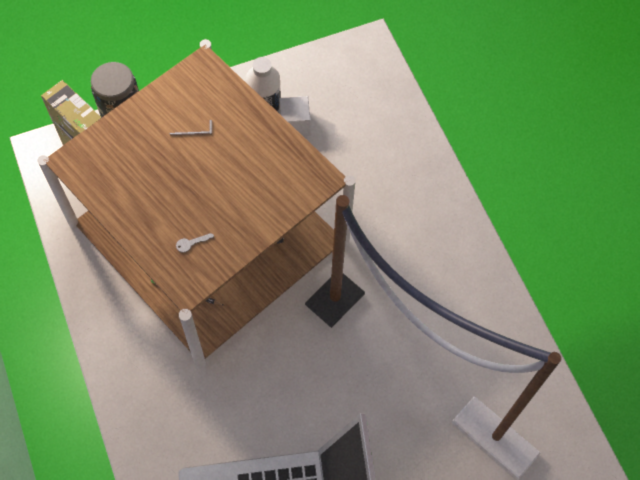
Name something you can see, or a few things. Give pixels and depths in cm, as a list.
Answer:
- key (189, 243): 129.8 cm

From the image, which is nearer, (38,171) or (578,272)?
(38,171)

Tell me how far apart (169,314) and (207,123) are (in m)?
0.30

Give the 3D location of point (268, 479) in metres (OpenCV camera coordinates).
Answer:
(-0.073, 0.338, 1.357)

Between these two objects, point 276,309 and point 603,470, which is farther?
point 276,309

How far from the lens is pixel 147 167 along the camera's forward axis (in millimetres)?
1351

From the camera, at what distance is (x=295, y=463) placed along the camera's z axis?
136.8 centimetres

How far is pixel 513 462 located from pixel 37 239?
1491mm

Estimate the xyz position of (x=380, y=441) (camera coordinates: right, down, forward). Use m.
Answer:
(0.088, 0.292, 1.396)

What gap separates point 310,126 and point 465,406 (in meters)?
0.52

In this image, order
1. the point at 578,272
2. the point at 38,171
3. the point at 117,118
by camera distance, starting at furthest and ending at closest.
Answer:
the point at 578,272, the point at 38,171, the point at 117,118

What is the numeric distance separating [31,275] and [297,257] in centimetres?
112.0

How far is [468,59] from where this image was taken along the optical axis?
2694mm

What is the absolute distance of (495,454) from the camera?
137.5cm

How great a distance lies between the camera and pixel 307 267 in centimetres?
150.3

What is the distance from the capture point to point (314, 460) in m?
1.37

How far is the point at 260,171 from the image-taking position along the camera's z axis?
135.1 centimetres

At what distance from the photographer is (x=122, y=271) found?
1495mm
